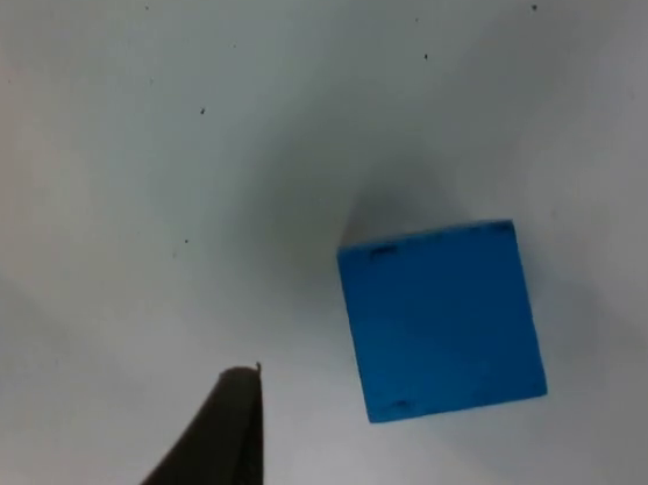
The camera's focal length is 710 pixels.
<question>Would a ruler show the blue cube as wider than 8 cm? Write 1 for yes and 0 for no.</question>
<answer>0</answer>
